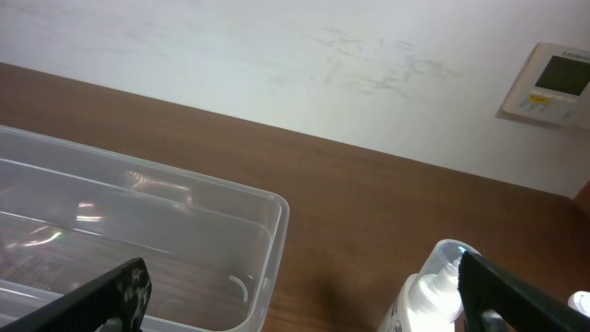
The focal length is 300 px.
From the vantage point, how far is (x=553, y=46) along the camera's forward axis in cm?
50.2

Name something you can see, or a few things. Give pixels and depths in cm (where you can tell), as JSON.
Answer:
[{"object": "wall thermostat", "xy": [553, 84], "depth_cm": 52.9}, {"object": "clear white bottle", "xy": [426, 300]}]

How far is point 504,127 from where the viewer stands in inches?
22.84

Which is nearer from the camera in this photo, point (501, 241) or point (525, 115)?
point (501, 241)

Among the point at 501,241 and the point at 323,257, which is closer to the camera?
the point at 323,257

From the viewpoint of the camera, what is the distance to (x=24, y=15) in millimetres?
587

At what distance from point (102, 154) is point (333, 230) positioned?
0.270m

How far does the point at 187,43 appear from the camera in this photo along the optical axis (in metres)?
0.576

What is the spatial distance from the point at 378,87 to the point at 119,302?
0.572 m

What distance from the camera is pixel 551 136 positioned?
577 millimetres

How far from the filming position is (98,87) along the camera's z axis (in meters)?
0.634

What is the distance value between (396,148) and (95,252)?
1.794ft

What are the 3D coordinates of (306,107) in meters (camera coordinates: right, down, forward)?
(0.029, -0.117, 0.609)

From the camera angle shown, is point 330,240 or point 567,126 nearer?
point 330,240

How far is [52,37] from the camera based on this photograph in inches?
23.63

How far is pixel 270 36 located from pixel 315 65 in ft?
0.327

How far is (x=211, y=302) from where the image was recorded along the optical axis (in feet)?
0.875

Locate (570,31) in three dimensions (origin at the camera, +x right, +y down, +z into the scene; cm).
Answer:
(46.2, -22.1, 49.5)
